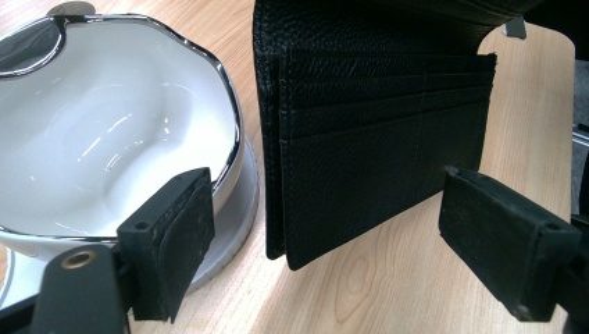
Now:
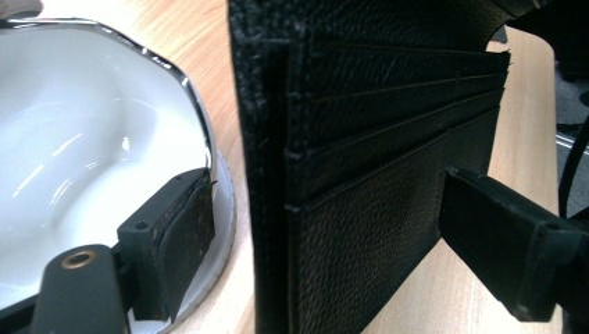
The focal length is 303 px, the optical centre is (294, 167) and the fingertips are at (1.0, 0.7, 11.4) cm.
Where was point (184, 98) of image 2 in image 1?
[218, 83]
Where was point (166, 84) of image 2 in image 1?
[203, 71]
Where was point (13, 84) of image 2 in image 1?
[81, 69]
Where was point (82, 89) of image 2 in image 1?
[134, 75]
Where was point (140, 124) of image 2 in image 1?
[182, 107]
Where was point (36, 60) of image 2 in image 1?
[100, 49]
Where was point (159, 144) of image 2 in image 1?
[195, 126]
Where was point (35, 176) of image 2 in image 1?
[94, 146]
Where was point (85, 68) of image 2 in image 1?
[137, 57]
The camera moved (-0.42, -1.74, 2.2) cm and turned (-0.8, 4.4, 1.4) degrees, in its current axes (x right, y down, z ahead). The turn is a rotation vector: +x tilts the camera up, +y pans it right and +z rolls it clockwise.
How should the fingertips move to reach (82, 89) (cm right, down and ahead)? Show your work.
Same point in image 1: (134, 75)
Lens distortion: small
Corrected for the turn = (134, 75) rotated by (0.8, -4.4, -1.4) degrees = (100, 70)
Shift in y = 70 - 89 = -19 px
Pixels from centre = 70 - 167 = -97 px
Depth = (focal length × move down - pixels from centre × move ahead) / shift = (303 × (-1.74) - (-97) × 2.2) / (-19) = (-527.22 - (-213.4)) / (-19) = -313.82 / (-19) = 16.5 cm
Right of the camera ≈ -11.7 cm
Down from the camera ≈ -4.3 cm
From the fingertips = (right, down, depth) - fingertips = (-11.7, -4.3, 16.5) - (1.0, 0.7, 11.4) = (-12.7, -5.0, 5.1) cm
If I closed now, would that point be between the fingertips? no
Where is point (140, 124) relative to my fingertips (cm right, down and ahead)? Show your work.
Same point in image 1: (182, 107)
Lens distortion: small
Corrected for the turn = (182, 107) rotated by (0.8, -4.4, -1.4) degrees = (153, 104)
Shift in y = 104 - 124 = -20 px
Pixels from centre = 104 - 167 = -63 px
Depth = (focal length × move down - pixels from centre × move ahead) / shift = (303 × (-1.74) - (-63) × 2.2) / (-20) = (-527.22 - (-138.6)) / (-20) = -388.62 / (-20) = 19.4 cm
Right of the camera = (x - centre x) × depth / focal length = (140 - 294) × 19.4 / 303 = -9.9 cm
Down from the camera = (y - centre y) × depth / focal length = (124 - 167) × 19.4 / 303 = -2.8 cm
From the fingertips = (right, down, depth) - fingertips = (-9.9, -2.8, 19.4) - (1.0, 0.7, 11.4) = (-10.9, -3.5, 8.0) cm
If I closed now, would that point be between the fingertips? no
